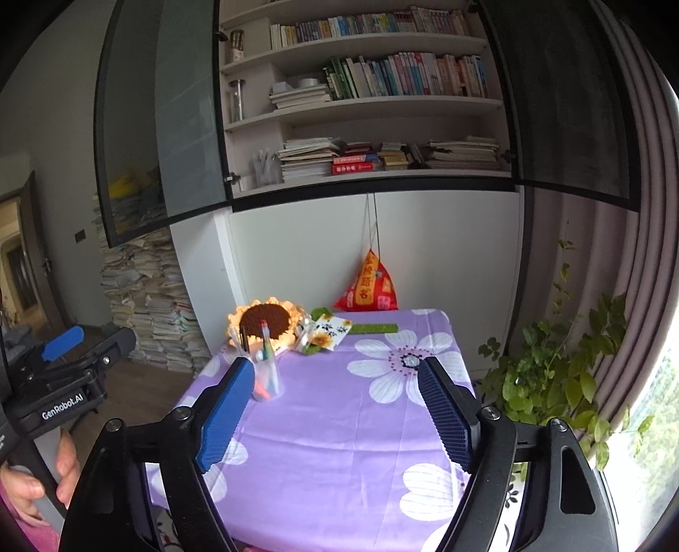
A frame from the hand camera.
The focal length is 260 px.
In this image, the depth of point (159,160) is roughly 22.2in.
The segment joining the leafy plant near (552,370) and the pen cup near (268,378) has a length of 25.4in.
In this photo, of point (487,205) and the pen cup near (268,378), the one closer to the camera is the pen cup near (268,378).
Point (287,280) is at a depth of 37.1in.
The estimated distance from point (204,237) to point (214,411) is 35.8in.
